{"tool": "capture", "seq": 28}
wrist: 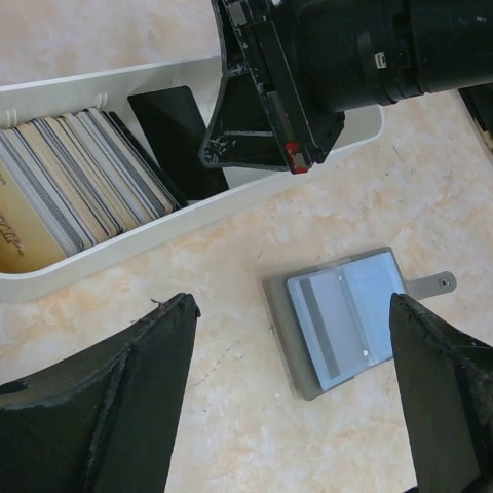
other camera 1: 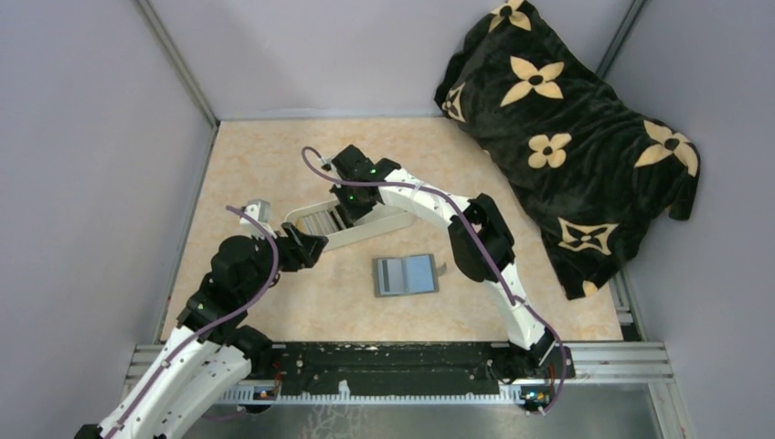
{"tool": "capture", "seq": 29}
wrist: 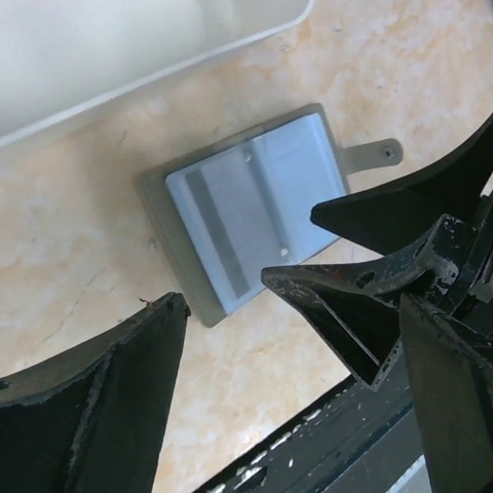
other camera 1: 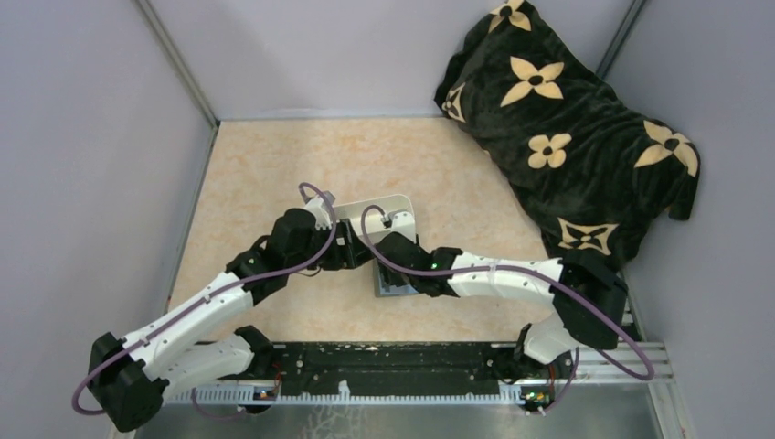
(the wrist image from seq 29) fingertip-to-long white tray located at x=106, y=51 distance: 19.4 cm.
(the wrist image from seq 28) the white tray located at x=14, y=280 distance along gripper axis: 4.9 cm.
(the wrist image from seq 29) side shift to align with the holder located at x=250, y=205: Left by 2.8 cm.
